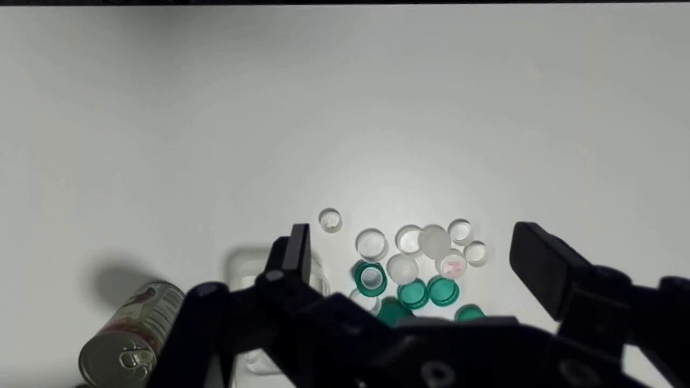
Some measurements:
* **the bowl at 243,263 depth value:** 0.479 meters
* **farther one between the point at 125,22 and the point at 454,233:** the point at 454,233
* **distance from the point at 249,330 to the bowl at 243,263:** 0.380 meters
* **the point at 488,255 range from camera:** 0.506 meters
